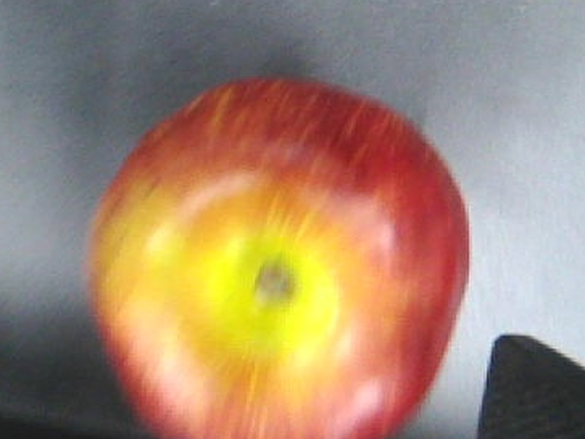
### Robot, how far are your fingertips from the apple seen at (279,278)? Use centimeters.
2.5

